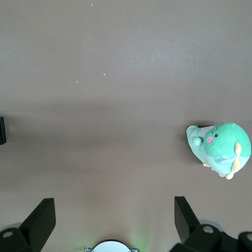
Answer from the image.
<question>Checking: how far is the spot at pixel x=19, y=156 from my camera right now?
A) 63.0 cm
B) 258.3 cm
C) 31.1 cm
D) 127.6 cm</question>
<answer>A) 63.0 cm</answer>
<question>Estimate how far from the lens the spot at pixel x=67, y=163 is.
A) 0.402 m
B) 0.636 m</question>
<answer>B) 0.636 m</answer>
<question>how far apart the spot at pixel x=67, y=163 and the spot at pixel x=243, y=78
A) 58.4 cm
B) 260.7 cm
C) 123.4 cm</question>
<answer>A) 58.4 cm</answer>
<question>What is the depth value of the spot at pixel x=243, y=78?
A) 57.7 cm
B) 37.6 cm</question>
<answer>A) 57.7 cm</answer>
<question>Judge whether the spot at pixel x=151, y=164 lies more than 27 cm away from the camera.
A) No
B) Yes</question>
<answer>B) Yes</answer>
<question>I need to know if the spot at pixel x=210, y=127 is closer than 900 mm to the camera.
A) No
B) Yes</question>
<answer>B) Yes</answer>
